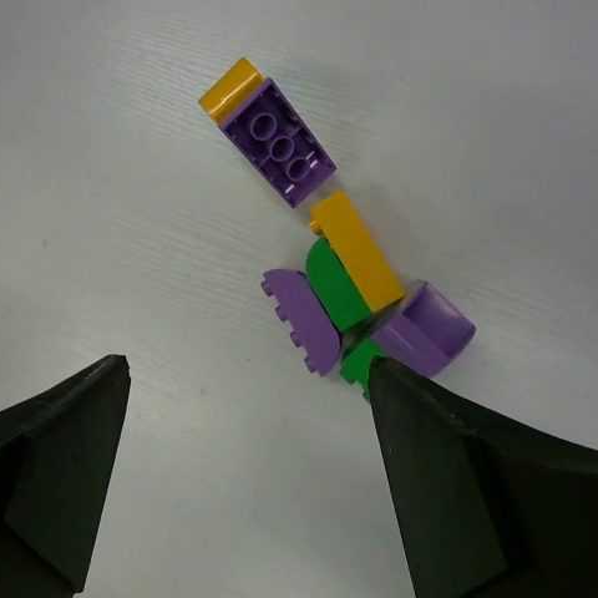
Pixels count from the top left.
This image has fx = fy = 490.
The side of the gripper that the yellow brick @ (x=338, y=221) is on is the right.
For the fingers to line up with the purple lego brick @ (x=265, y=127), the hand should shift 0.3 inches right.
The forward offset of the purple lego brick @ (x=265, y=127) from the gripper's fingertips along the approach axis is 5.0 inches.
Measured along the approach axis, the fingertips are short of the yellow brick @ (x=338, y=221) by 4.3 inches.
